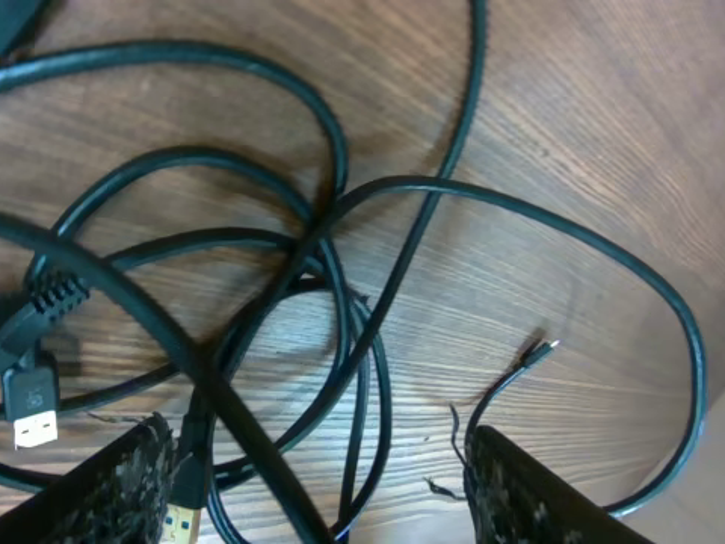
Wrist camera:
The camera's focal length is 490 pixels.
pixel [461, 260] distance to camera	24.4 cm
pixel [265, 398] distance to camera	22.1 cm
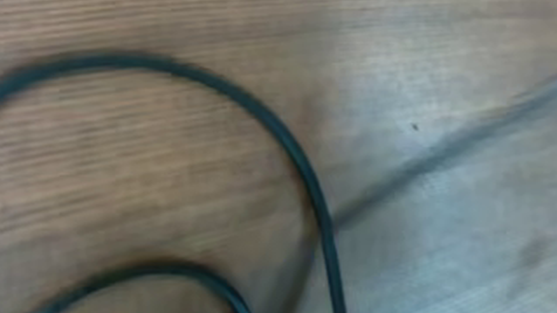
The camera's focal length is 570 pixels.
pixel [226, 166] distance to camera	21.8 cm
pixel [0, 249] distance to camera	18.4 cm
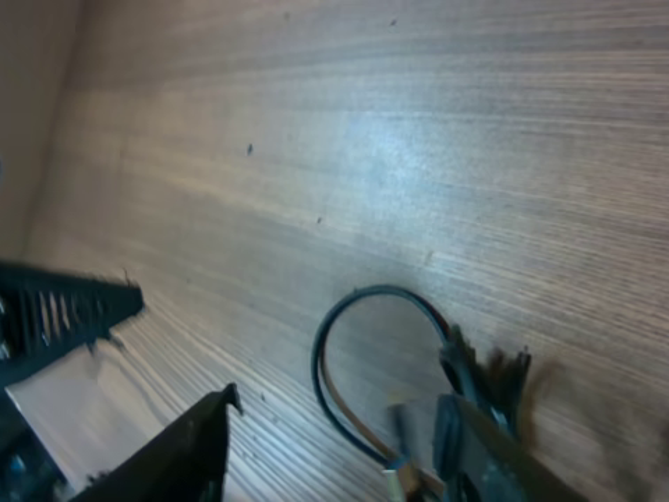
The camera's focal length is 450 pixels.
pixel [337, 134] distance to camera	37.4 cm
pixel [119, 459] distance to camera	52.0 cm
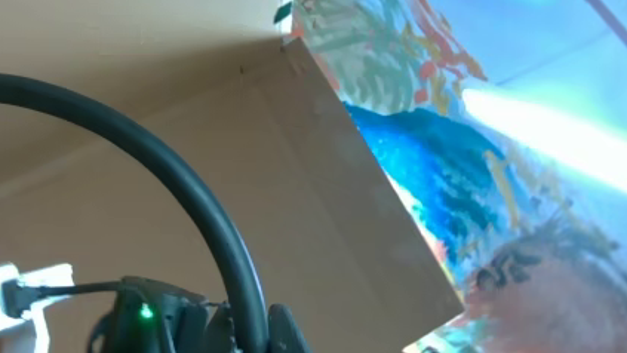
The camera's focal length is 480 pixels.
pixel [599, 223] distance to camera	252.3 cm
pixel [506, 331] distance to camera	234.2 cm
